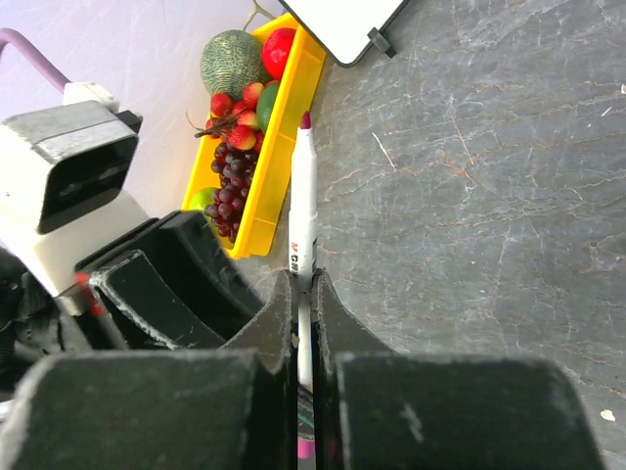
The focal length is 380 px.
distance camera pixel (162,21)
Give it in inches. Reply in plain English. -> The distance between the lens and pixel (162,21) is 26.4 inches.
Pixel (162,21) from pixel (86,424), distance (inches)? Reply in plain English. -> The estimated distance from pixel (86,424) to pixel (162,21) is 31.1 inches.
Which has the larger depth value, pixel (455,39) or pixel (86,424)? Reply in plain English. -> Of pixel (455,39) and pixel (86,424), the more distant from the viewpoint is pixel (455,39).
